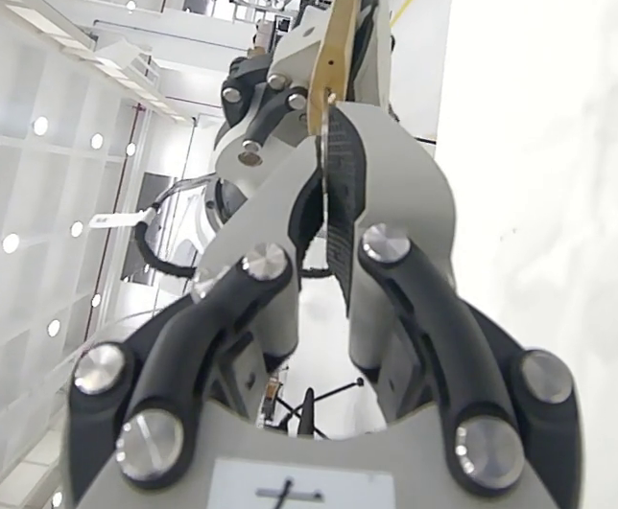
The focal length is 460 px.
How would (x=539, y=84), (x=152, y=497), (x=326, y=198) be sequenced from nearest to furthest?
(x=152, y=497)
(x=326, y=198)
(x=539, y=84)

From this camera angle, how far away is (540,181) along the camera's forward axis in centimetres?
38.3

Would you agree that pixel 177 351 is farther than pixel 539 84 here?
No

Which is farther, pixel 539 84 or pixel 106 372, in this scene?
pixel 539 84

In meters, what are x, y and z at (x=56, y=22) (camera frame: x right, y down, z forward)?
(-2.115, -1.888, 3.443)

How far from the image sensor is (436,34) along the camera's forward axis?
2.747 meters

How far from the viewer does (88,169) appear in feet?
17.666

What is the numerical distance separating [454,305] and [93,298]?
6.507m

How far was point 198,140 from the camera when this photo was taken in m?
6.232

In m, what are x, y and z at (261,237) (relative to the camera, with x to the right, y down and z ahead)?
(-0.009, -0.004, 0.097)

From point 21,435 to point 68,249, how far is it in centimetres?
197.6

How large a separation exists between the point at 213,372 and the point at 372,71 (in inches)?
4.81

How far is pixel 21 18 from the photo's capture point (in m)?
3.380

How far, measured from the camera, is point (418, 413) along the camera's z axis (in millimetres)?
70

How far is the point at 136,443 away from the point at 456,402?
0.138 ft

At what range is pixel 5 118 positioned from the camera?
3.775 m

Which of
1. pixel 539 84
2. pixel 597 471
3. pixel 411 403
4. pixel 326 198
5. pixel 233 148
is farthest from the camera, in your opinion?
pixel 539 84

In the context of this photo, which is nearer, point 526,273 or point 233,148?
point 233,148

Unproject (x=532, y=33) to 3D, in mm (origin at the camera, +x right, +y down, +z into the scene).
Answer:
(216, -205, 400)

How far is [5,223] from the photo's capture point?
13.627 feet

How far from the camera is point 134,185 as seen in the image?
20.499ft

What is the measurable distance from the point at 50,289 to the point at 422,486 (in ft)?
19.192

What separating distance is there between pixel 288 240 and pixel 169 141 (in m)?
6.612
